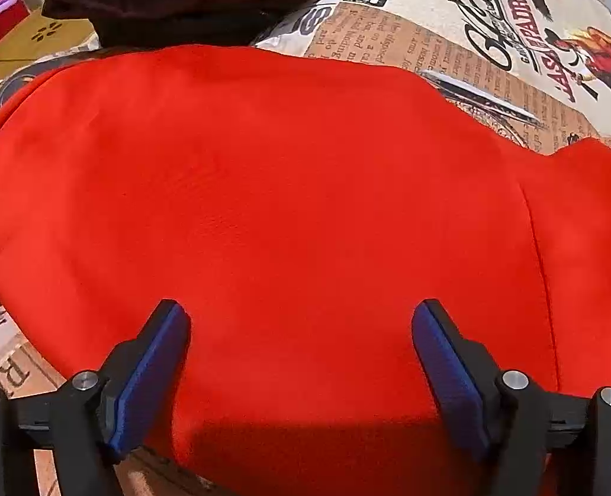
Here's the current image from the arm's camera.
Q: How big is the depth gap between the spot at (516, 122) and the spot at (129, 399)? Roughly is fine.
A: Something like 19 cm.
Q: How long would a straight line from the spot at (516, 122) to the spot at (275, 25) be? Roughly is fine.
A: The distance is about 25 cm.
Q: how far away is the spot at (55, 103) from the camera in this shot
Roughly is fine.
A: The depth is 21 cm.
